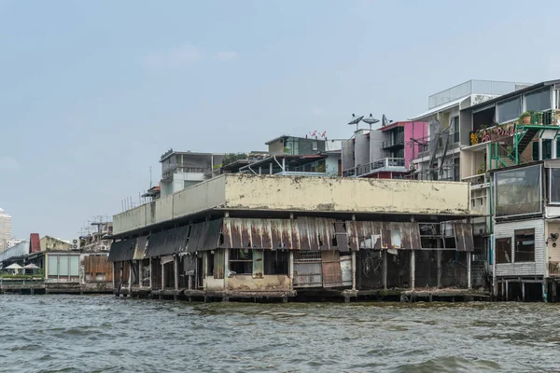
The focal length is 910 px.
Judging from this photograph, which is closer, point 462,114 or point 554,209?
point 554,209

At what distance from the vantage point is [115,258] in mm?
62938

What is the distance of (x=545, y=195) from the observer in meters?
42.9

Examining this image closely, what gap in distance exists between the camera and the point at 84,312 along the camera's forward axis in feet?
126

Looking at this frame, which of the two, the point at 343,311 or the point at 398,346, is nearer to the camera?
the point at 398,346

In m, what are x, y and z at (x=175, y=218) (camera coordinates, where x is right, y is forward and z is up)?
(-5.61, 48.47, -1.72)

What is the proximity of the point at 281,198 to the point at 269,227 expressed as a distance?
1.48 m

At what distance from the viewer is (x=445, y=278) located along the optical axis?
152ft

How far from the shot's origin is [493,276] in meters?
46.1

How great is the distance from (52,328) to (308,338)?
9.16 m

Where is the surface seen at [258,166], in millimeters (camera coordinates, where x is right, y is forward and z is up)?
(-1794, 74188, 1642)

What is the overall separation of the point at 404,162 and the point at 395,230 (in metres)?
22.0

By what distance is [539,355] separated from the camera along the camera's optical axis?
65.2 feet

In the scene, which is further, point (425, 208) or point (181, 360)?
point (425, 208)

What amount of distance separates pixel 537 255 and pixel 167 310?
696 inches

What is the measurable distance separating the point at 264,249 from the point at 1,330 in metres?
16.2

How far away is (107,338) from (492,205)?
1076 inches

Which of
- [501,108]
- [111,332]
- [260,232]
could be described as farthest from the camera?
[501,108]

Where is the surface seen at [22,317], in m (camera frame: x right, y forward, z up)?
(-10.00, 35.28, -5.10)

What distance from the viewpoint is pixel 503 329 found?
25.9 meters

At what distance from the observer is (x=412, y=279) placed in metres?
44.7

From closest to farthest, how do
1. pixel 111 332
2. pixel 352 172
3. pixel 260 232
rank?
pixel 111 332 → pixel 260 232 → pixel 352 172

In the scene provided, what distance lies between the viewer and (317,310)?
35.0m
